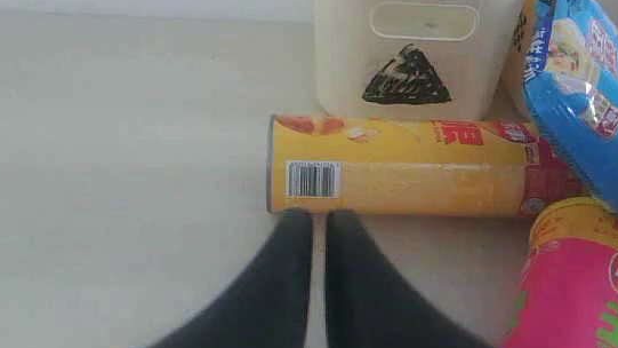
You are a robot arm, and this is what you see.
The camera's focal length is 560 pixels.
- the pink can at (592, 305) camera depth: 0.249 metres
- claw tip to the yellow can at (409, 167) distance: 0.224 metres
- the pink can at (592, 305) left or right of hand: Right
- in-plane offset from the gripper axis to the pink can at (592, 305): Right: 0.115 metres, down: 0.092 metres
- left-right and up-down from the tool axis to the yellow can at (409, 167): Right: 0.048 metres, down: 0.075 metres
